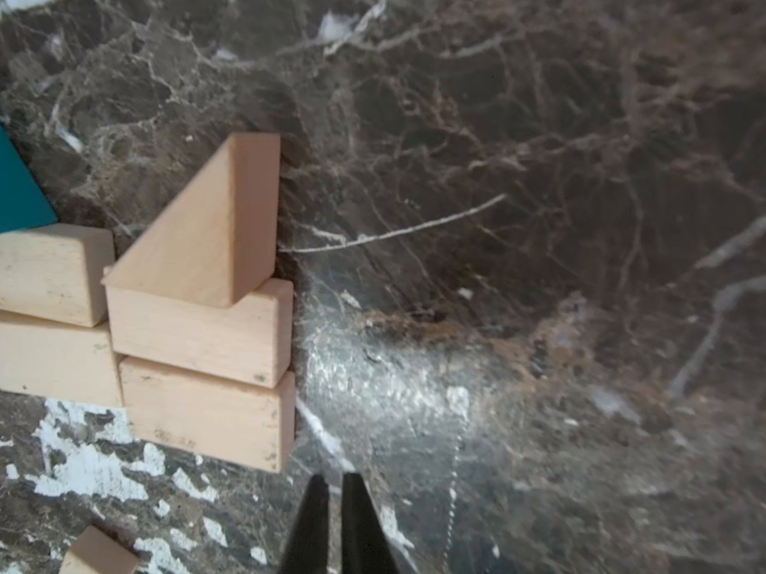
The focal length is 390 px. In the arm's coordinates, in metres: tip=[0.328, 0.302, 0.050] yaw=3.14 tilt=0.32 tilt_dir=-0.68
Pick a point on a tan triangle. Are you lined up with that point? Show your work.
Tan triangle: at (212, 227)
Going straight down, the gripper lands at: (364, 402)
Gap right in the image ≈ -0.033 m
Gap up in the image ≈ 0.059 m
Image right, in the arm's axes = (cos(yaw), sin(yaw)) = (cos(3.14), sin(3.14)) = (-1.000, 0.002)
Image up, in the arm's axes = (-sin(yaw), cos(yaw)) = (-0.002, -1.000)
Move = gap right × image right + gap up × image up = -0.033 × (-1.000, 0.002) + 0.059 × (-0.002, -1.000) = (0.033, -0.059) m
Goal = tip + move = (0.328, 0.302) + (0.033, -0.059) = (0.361, 0.243) m
Length of the move = √(0.033² + (-0.059)²) = 0.068 m
Lined up (within 0.02 m)? 0.068 ≥ 0.02, so no
